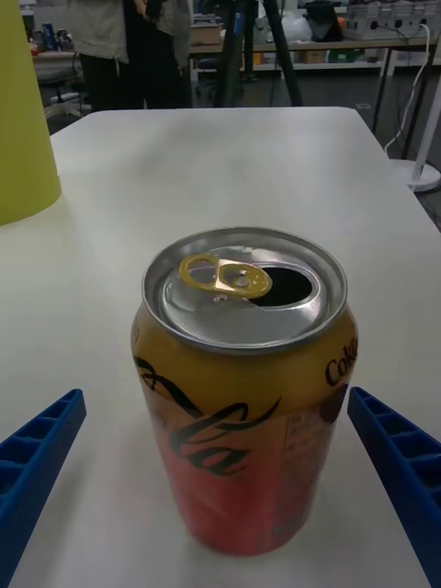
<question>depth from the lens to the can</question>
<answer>3.3 in</answer>
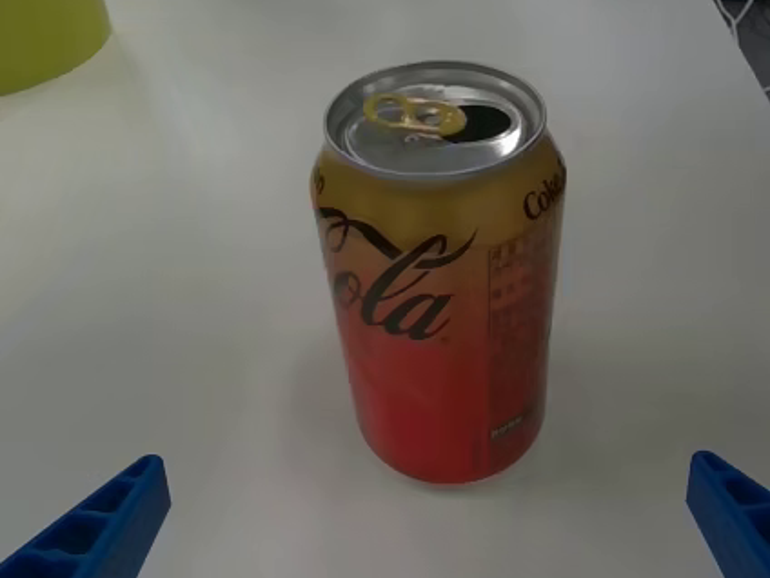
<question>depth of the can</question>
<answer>6.6 in</answer>
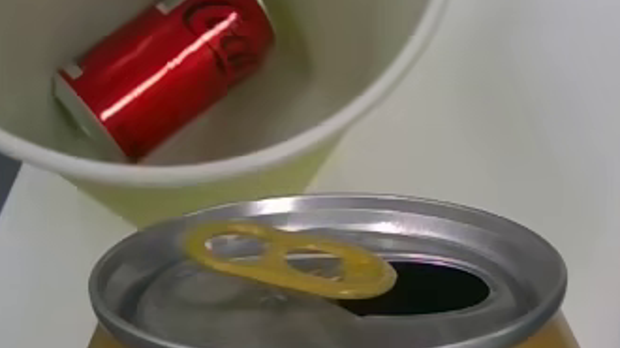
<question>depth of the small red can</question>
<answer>15.9 in</answer>
